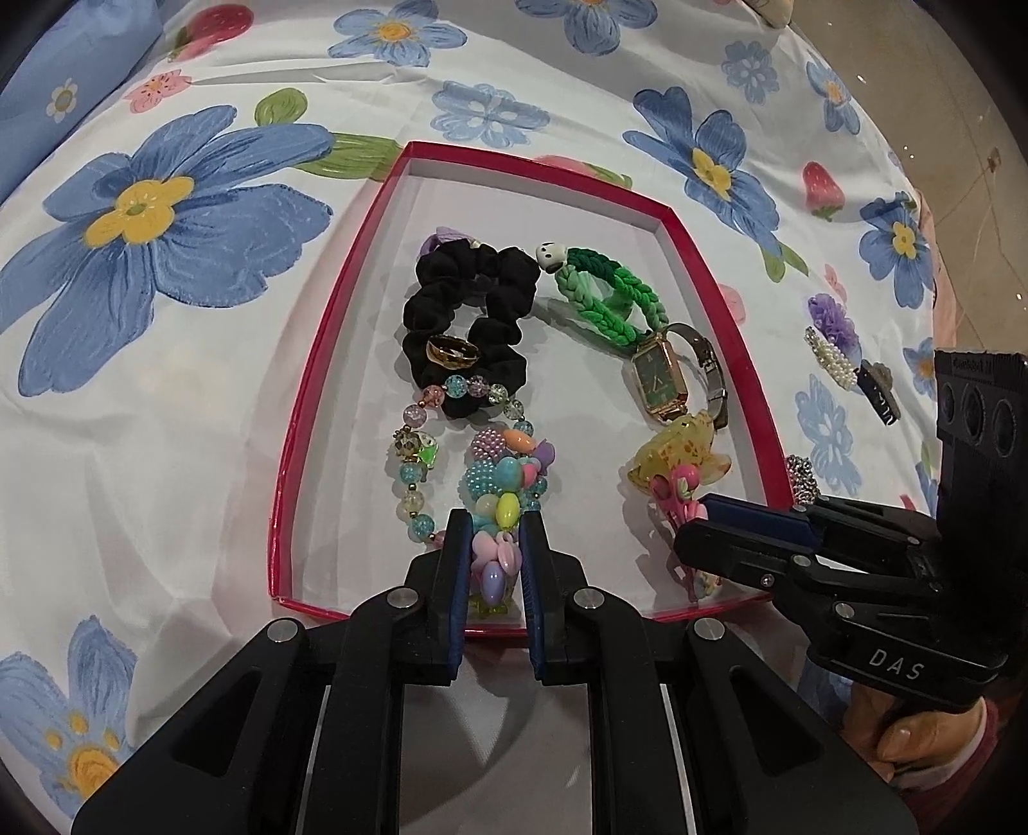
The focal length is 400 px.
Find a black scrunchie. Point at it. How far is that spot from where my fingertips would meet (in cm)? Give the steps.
Where the fingertips would meet: at (494, 526), depth ≈ 13.1 cm
Black scrunchie: at (455, 273), depth ≈ 17.0 cm
Ahead = object depth − fingertip depth = 17.0 − 13.1 = 3.9 cm
Right of the fingertips ≈ -1.8 cm
Down from the fingertips ≈ -10.2 cm
Straight-line distance = √(ahead² + right² + down²) = √(3.9² + (-1.8)² + (-10.2)²) = 11.1 cm
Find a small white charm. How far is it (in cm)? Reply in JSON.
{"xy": [551, 256], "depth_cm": 17.5}
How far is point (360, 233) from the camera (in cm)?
16.5
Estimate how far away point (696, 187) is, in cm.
35.3
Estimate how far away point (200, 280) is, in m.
0.15
